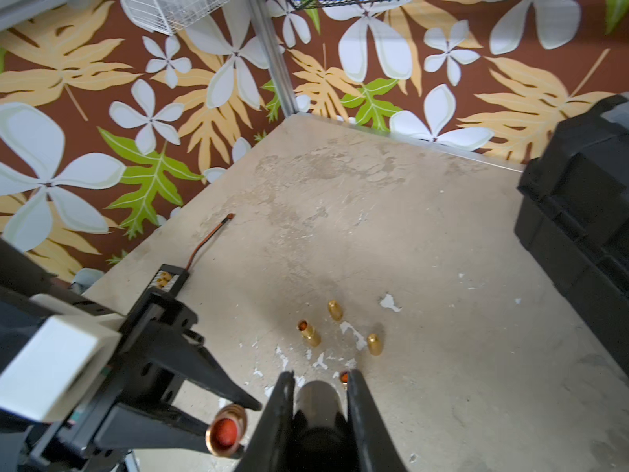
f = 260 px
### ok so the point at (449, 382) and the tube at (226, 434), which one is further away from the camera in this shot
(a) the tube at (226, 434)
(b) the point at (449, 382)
(b) the point at (449, 382)

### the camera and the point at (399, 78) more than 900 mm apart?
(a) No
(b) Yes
(a) No

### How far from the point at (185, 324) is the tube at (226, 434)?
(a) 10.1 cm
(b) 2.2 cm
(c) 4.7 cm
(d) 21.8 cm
(a) 10.1 cm

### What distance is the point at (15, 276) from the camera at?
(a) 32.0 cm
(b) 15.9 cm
(b) 15.9 cm

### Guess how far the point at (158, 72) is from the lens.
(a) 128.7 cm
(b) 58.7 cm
(b) 58.7 cm

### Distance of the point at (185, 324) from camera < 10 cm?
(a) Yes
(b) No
(b) No

